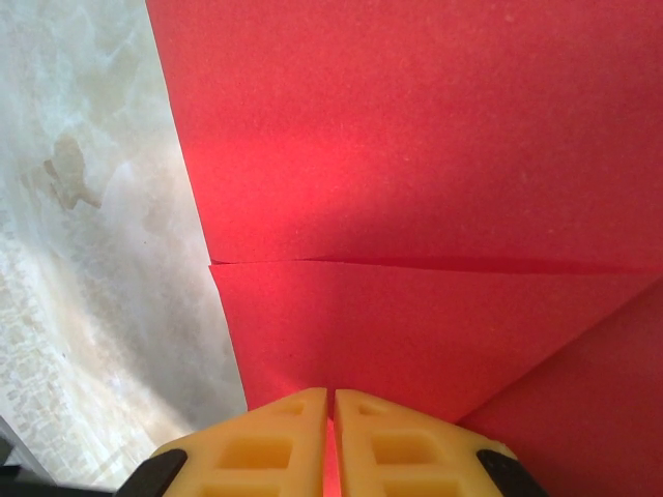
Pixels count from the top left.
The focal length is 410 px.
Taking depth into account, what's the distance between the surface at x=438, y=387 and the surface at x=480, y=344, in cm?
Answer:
That's roughly 1.3 cm.
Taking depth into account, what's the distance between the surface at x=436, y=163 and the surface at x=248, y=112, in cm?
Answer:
That's roughly 4.1 cm.
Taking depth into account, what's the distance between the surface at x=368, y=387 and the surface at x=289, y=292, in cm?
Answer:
That's roughly 2.5 cm.
